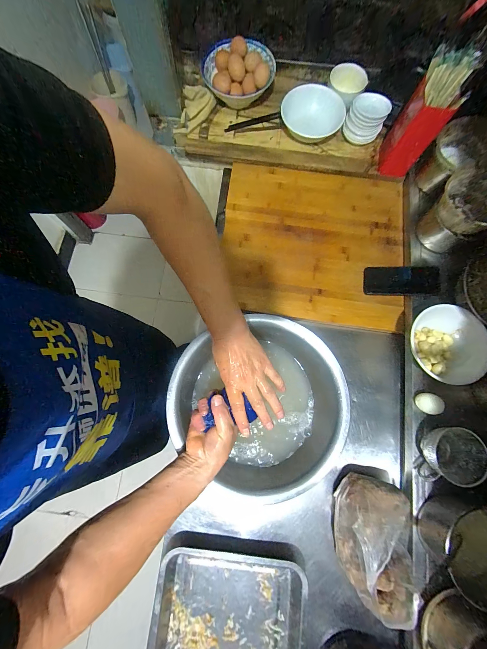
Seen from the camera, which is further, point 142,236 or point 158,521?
point 142,236

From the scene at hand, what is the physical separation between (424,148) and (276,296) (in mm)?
511

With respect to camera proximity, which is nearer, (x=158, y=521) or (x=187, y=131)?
(x=158, y=521)

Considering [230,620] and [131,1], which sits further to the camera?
[131,1]

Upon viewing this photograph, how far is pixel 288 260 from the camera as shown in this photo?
66.1 cm

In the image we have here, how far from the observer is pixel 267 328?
0.527 meters

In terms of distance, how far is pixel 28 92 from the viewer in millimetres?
183

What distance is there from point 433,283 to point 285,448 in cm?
52.5

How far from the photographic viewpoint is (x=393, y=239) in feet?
2.229

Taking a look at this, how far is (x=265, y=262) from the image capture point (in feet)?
2.144

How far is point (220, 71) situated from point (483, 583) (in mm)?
1291

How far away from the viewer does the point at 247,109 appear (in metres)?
0.731

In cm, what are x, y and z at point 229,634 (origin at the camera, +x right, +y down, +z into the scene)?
(-2.8, 63.2, 46.9)

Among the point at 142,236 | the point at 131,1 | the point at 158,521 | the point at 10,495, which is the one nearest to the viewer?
the point at 10,495

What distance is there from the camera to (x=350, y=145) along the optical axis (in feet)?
2.366

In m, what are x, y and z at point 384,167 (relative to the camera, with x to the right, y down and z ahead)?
(0.382, -0.426, 0.698)

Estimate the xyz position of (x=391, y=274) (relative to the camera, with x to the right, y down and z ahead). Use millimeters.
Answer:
(376, -124, 641)

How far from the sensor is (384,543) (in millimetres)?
425

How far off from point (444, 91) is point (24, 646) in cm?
106.8

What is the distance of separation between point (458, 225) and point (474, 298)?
16.3 centimetres

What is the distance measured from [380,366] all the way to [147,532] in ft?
1.969

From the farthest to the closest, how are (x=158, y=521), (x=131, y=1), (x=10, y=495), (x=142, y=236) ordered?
(x=142, y=236)
(x=131, y=1)
(x=158, y=521)
(x=10, y=495)

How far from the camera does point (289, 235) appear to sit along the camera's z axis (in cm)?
67.9
